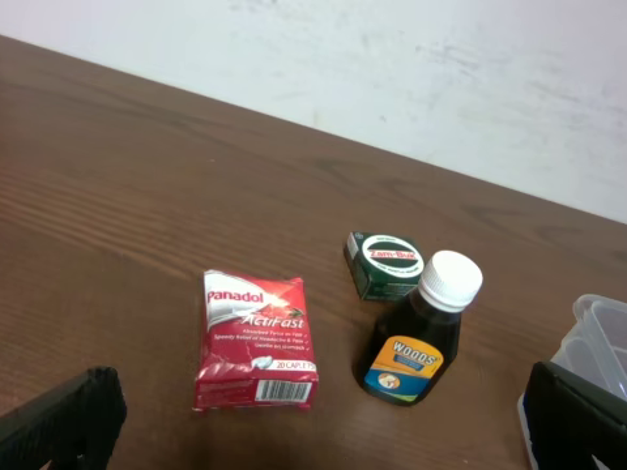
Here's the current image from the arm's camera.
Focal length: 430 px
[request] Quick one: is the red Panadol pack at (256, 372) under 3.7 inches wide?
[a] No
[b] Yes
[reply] [b] Yes
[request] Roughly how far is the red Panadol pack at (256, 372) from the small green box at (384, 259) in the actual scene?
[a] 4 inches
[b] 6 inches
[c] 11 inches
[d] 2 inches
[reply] [b] 6 inches
